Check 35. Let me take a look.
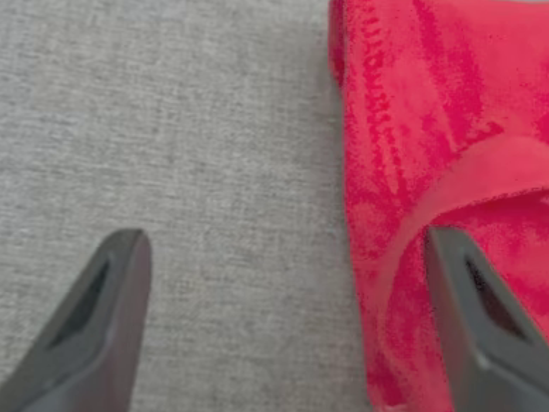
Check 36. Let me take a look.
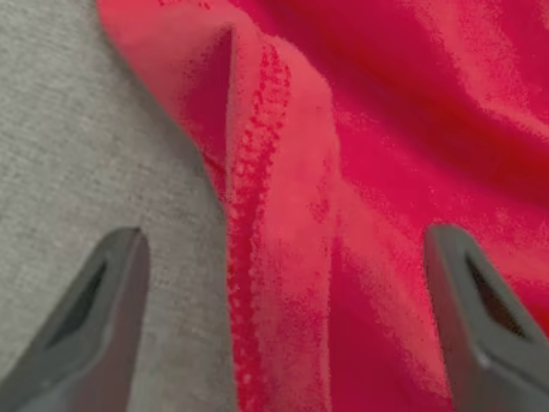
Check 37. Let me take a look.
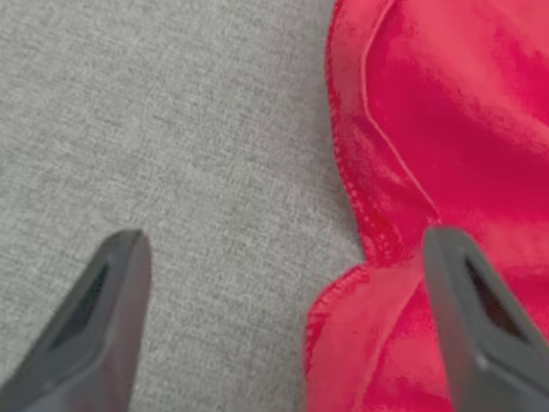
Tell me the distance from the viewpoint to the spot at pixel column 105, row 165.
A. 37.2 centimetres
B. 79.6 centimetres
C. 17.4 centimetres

C

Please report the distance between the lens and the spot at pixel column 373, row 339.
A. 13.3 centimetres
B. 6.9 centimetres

A

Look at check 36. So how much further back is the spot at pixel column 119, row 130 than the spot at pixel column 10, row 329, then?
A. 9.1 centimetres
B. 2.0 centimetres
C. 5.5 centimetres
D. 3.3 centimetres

D

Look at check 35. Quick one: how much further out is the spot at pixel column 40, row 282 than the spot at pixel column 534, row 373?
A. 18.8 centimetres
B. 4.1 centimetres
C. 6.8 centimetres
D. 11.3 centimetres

C

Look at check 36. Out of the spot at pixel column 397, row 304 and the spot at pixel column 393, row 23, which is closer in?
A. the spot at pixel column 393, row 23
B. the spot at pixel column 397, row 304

B

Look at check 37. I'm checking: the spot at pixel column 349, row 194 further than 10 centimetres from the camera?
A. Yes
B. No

A

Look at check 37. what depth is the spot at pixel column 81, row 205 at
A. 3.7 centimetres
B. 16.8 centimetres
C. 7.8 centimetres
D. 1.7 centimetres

B

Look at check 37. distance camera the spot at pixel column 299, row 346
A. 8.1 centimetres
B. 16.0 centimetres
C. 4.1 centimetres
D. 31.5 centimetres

B

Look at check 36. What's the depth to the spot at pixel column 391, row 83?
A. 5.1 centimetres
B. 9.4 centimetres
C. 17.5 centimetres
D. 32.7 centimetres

C

